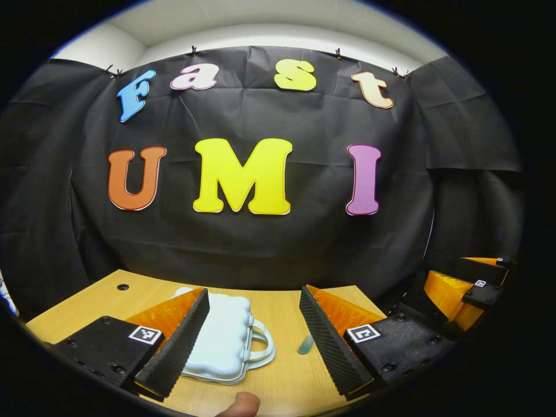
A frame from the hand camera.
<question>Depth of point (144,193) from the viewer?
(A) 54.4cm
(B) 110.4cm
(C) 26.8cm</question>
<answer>A</answer>
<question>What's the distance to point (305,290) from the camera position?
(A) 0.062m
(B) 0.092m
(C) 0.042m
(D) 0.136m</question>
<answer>D</answer>
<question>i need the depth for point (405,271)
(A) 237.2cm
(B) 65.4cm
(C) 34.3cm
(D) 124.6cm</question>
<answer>B</answer>
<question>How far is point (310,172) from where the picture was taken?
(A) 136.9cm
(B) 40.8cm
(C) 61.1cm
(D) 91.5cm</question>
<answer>C</answer>
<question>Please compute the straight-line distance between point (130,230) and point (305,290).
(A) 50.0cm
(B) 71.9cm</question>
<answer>B</answer>
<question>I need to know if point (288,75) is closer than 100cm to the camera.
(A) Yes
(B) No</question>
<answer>A</answer>
